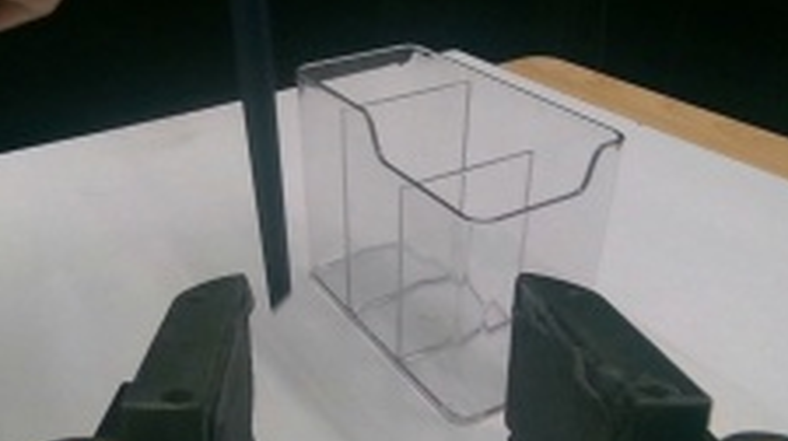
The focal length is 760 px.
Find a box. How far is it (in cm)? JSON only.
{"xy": [464, 222], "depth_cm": 23.6}
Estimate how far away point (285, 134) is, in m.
0.516
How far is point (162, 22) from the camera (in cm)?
108.9
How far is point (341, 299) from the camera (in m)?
0.341
